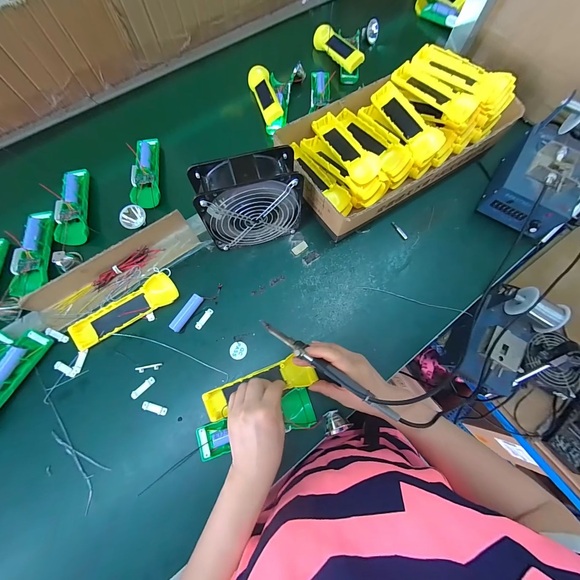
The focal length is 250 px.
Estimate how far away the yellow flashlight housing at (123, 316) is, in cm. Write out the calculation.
Edge pixels: (71, 339), (173, 282)
Physical span ≈ 18.6 cm
Span in the image = √((173 − 71)² + (339 − 282)²) = 117 px
Depth = focal length × physical span / span in the image = 250 × 18.6 / 117 = 39.7 cm
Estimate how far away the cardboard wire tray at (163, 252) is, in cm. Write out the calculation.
Edge pixels: (38, 316), (199, 223)
Physical span ≈ 30.7 cm
Span in the image = √((199 − 38)² + (316 − 223)²) = 186 px
Depth = focal length × physical span / span in the image = 250 × 30.7 / 186 = 41.3 cm
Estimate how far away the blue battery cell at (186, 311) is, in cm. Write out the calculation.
Edge pixels: (199, 295), (172, 330)
Physical span ≈ 7.2 cm
Span in the image = √((199 − 172)² + (330 − 295)²) = 44 px
Depth = focal length × physical span / span in the image = 250 × 7.2 / 44 = 40.9 cm
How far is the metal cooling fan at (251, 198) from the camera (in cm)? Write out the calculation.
Edge pixels: (193, 206), (303, 182)
Physical span ≈ 17.6 cm
Span in the image = √((303 − 193)² + (206 − 182)²) = 113 px
Depth = focal length × physical span / span in the image = 250 × 17.6 / 113 = 38.9 cm
